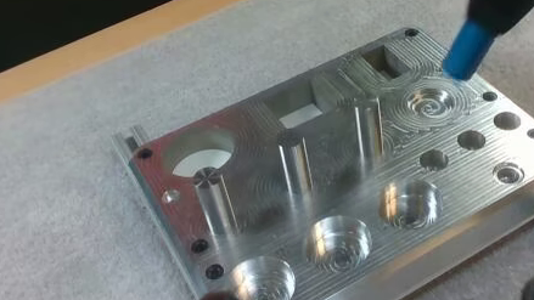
Query: Suppose an object were set at the exact midpoint of the metal fixture and the blue cylinder at 468,49. Would it show up left of the metal fixture in the image?
Result: no
Query: If the blue cylinder at 468,49 and the metal fixture were swept rightward together in the camera's view, which of the blue cylinder at 468,49 or the metal fixture would be at the back, liable to be bumped from behind?
Result: the metal fixture
Query: Assuming identical actual sizes, which would cover fewer pixels: the metal fixture or the blue cylinder at 468,49?
Result: the metal fixture
